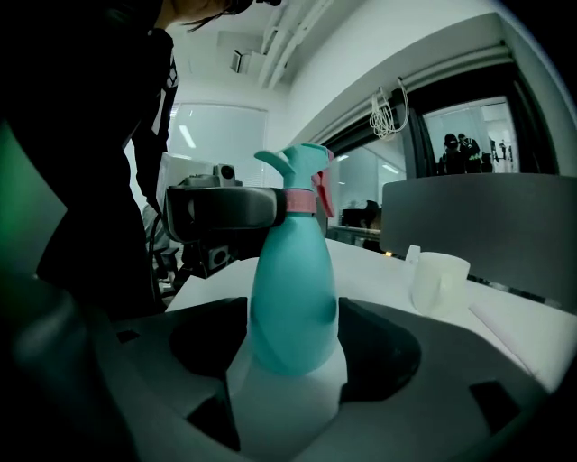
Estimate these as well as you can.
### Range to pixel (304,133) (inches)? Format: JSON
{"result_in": 48.4}

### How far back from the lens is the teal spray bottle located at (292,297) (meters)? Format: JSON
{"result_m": 0.069}

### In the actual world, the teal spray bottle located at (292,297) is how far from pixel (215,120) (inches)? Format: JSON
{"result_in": 85.3}

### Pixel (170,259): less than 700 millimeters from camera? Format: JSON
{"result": false}

